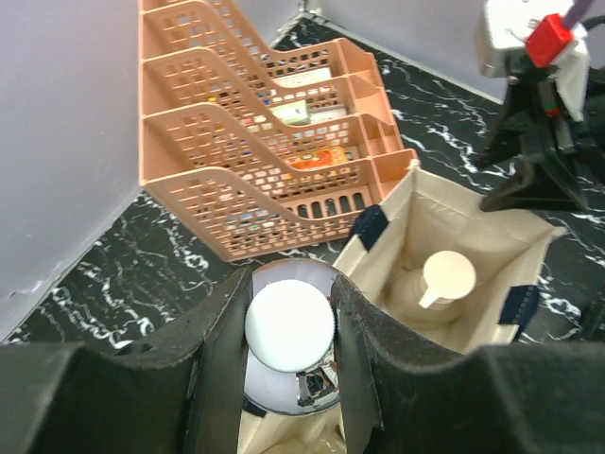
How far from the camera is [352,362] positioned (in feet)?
0.300

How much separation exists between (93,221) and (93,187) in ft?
0.229

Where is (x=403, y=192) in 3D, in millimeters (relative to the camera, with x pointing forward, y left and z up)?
(365, -106, 37)

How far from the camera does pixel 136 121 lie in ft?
2.027

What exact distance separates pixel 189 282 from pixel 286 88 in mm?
356

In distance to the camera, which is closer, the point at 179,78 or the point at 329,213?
the point at 179,78

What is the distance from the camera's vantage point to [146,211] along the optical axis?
667mm

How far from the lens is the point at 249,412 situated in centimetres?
32.1

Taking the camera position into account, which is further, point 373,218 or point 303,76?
point 303,76

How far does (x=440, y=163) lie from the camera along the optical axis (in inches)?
24.53

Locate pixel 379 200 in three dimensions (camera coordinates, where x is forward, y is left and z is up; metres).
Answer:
(0.545, -0.123, 0.043)

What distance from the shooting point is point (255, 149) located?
1.557 feet

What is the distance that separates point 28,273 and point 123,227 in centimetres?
16.4

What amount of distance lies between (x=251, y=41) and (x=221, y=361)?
2.040 feet

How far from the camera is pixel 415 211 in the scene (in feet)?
1.286

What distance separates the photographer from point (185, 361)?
61 millimetres

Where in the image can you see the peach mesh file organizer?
(236, 141)

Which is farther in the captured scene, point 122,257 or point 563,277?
point 122,257
